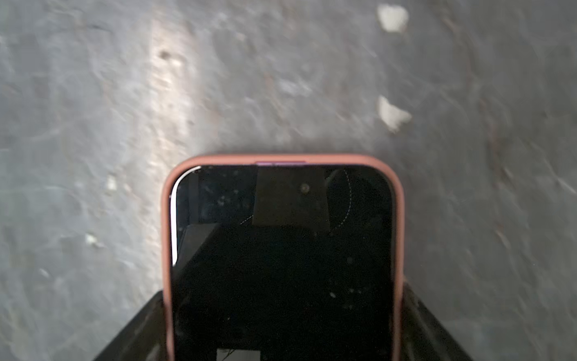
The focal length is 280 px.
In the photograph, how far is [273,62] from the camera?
90 millimetres

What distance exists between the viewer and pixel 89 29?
8.7 cm

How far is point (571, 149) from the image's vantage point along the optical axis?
97 millimetres

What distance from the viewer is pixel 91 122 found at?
92mm

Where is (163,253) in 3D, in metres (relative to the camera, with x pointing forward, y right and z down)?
(0.089, -0.039, 0.021)

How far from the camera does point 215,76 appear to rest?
9.0cm

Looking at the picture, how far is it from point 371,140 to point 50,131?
11.0cm

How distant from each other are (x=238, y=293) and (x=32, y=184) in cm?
8.0

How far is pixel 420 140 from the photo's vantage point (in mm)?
95

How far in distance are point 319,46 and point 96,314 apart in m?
0.118

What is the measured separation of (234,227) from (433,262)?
7.0cm

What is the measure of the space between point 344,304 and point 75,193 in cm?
9.7

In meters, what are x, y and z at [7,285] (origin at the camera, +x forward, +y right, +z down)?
(0.100, -0.101, 0.035)

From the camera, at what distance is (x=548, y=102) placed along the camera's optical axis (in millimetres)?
94

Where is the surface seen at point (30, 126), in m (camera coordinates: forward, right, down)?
(0.091, -0.089, -0.017)

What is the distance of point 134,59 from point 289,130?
57 mm

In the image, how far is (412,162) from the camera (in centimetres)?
9.6

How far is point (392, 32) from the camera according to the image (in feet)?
0.292
